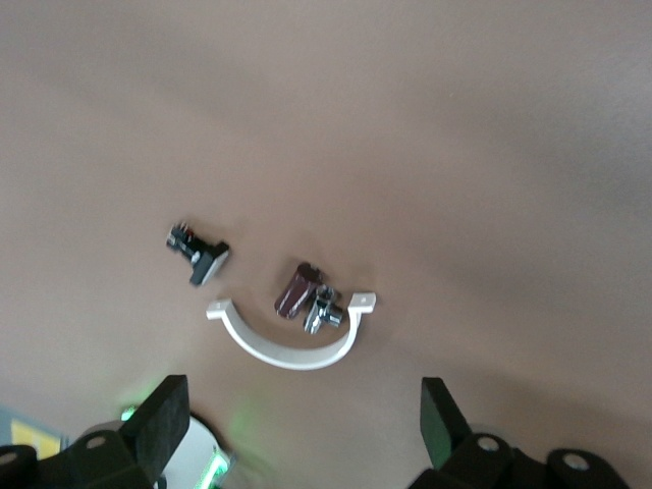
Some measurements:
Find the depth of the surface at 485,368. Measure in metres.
Along the camera's viewing axis, the surface at 485,368 is 0.441m out.
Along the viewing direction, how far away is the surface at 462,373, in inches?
The surface at 462,373 lies at roughly 17.8in from the camera.
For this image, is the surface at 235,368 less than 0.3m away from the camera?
no
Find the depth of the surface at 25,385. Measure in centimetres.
The surface at 25,385 is at a depth of 66.1cm.
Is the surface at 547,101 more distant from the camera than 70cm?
no
